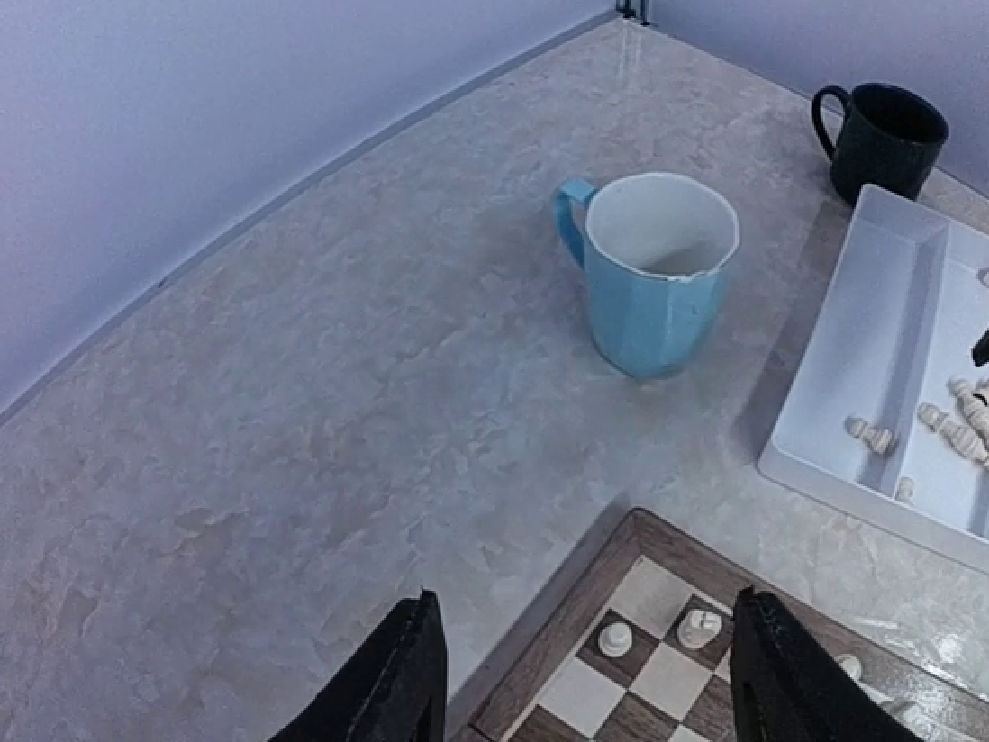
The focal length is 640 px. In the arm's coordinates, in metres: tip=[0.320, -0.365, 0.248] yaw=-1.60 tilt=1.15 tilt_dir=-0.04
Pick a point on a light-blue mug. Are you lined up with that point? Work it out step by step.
Light-blue mug: at (654, 251)
Spot straight below the gripper: (581, 712)
Gap right in the picture ≈ 0.049 m
Gap up in the picture ≈ 0.257 m
Picture right, in the arm's axes = (cos(yaw), sin(yaw)) = (cos(-1.60), sin(-1.60)) = (-0.029, -1.000)
Picture up, in the arm's axes = (-sin(yaw), cos(yaw)) = (1.000, -0.029)
Move = gap right × picture right + gap up × picture up = 0.049 × (-0.029, -1.000) + 0.257 × (1.000, -0.029) = (0.256, -0.056) m
New position = tip + move = (0.320, -0.365) + (0.256, -0.056) = (0.576, -0.421) m
Distance to move = √(0.256² + (-0.056)²) = 0.262 m
Lined up (within 0.02 m)? 0.262 ≥ 0.02, so no
